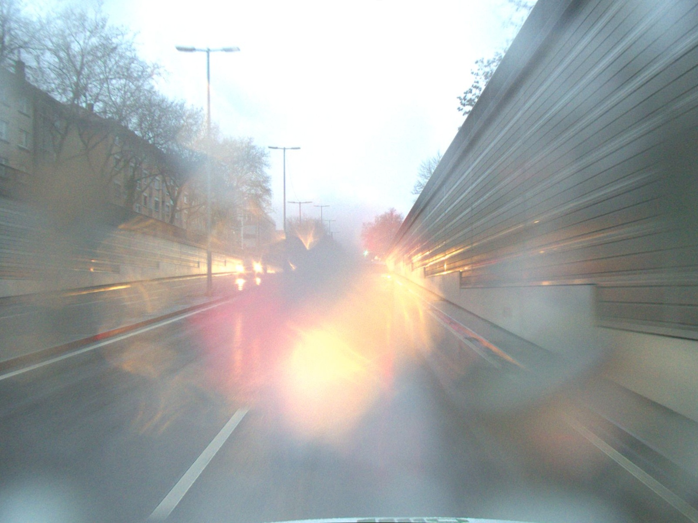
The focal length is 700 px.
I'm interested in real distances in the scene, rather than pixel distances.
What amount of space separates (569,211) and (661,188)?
296cm

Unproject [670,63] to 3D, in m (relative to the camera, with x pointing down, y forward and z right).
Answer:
(-1.85, 6.79, 3.15)

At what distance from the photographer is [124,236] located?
41.7 metres

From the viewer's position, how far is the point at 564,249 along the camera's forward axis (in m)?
10.2

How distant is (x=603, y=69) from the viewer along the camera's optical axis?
8.59 meters

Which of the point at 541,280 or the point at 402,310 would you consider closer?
the point at 541,280

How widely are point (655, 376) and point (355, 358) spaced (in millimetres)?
17554

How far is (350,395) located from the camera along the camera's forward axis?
327 inches

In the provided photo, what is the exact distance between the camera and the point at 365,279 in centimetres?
2438

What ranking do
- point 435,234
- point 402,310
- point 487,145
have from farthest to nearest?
point 435,234, point 402,310, point 487,145

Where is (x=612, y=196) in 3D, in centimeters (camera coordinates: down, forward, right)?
(-75, 831, 315)

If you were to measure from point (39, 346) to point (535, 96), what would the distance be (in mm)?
9138

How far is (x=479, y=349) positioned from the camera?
12527 millimetres

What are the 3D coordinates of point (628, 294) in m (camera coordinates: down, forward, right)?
(0.36, 7.80, 3.14)

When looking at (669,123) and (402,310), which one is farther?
(402,310)

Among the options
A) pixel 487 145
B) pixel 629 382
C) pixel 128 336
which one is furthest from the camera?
pixel 487 145

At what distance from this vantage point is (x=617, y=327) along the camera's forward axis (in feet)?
26.8

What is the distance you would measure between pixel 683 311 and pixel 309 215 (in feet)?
199

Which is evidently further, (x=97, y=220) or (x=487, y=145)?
(x=97, y=220)

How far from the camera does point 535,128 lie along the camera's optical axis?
39.5 feet

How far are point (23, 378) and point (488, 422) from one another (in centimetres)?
609

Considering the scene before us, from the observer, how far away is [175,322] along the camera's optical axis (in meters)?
17.0

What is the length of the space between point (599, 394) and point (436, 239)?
820 inches
